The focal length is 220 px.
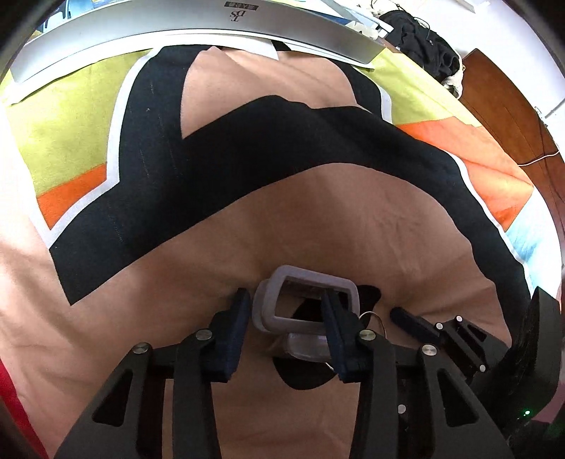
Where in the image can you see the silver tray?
(198, 24)

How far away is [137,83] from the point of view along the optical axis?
77 millimetres

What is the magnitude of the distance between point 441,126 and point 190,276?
0.326 m

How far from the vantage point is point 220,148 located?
10.8 cm

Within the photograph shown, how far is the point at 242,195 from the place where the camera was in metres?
0.116

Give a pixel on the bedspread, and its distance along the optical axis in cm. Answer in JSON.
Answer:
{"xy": [353, 219], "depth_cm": 13.8}

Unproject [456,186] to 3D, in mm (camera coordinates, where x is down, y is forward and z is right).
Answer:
(-60, 190, 203)

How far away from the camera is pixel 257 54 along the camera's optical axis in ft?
0.403

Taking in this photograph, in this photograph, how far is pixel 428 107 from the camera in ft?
0.668

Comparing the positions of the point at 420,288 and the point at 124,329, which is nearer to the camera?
the point at 124,329

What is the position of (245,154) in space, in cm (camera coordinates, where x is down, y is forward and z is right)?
(-4.7, 11.4, -2.1)

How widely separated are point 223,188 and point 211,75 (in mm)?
72

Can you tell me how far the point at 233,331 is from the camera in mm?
82

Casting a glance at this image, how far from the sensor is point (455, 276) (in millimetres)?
166

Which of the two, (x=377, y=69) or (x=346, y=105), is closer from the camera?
(x=346, y=105)

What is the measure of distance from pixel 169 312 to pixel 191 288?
19mm

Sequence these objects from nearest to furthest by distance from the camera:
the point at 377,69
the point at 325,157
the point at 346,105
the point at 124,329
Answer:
the point at 124,329
the point at 325,157
the point at 346,105
the point at 377,69

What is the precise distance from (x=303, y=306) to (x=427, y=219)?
0.469 feet

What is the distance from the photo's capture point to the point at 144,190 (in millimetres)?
94
